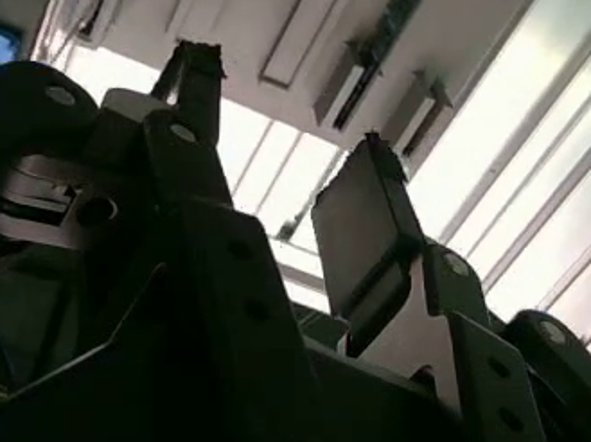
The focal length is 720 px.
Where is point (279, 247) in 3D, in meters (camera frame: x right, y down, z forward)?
(-0.010, 0.014, 0.397)

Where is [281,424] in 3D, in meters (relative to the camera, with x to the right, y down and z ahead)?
(-0.001, 0.019, 0.069)

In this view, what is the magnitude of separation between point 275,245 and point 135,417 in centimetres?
32.3

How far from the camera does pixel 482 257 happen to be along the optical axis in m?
0.408

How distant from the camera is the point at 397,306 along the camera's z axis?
0.124 meters

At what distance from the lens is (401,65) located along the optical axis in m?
0.331

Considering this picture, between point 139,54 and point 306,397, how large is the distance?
27.3 centimetres

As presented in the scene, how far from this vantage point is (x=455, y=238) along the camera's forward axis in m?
0.401

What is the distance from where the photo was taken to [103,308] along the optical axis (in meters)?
0.100

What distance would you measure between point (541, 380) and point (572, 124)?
27.8 cm

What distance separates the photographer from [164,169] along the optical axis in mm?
101

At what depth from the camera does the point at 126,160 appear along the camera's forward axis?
10.5 centimetres

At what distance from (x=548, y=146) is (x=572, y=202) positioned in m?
0.039

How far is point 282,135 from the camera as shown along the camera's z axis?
1.177ft

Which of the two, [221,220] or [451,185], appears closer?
[221,220]

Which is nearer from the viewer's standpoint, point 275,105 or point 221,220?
point 221,220

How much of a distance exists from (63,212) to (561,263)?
1.183ft

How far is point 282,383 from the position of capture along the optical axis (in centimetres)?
7.4

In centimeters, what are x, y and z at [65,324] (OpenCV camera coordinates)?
(-44.3, 19.9, 135.5)

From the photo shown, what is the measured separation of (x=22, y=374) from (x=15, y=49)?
1232 mm

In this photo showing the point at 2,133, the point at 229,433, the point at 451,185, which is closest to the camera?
the point at 229,433

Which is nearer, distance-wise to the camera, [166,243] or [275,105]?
[166,243]

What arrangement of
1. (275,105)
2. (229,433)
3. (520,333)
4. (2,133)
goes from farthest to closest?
(275,105)
(520,333)
(2,133)
(229,433)
